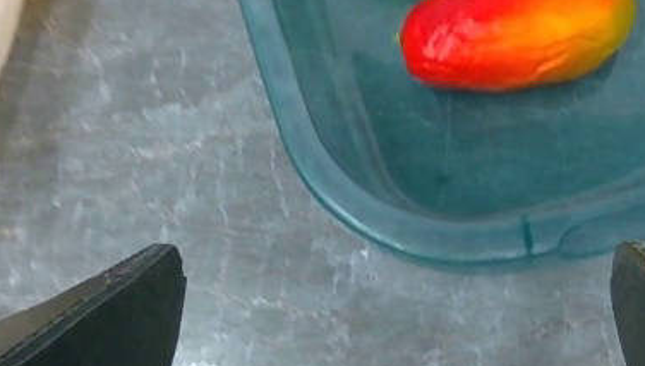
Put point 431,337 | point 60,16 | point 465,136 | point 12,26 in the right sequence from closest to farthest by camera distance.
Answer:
point 431,337 < point 465,136 < point 12,26 < point 60,16

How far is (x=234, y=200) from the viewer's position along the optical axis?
37.4 centimetres

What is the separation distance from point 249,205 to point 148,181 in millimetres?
55

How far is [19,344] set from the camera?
0.10 meters

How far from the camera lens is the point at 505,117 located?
362mm

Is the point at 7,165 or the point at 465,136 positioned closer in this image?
the point at 465,136

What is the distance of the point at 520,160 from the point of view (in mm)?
354

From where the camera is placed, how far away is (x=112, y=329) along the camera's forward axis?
0.12m

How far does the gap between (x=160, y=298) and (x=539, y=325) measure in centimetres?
23.3

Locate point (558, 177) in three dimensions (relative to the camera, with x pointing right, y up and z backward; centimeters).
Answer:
(11.4, 0.2, -34.8)

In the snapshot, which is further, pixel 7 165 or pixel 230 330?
pixel 7 165

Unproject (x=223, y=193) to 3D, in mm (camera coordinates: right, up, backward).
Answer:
(-47, -5, -376)

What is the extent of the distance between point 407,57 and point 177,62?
131 mm

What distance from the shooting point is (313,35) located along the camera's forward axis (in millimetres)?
392

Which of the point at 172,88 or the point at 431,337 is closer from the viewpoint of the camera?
the point at 431,337

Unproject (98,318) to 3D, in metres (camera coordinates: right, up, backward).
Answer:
(-0.032, -0.020, -0.112)

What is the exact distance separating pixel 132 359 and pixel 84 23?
0.33 m

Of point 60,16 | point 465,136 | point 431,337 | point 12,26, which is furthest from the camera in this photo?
point 60,16

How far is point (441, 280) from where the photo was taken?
0.34m

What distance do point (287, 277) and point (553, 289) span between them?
4.91 inches

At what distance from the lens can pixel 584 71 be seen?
0.34m

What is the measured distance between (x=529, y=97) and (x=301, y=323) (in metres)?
0.16

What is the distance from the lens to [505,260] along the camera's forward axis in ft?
0.85
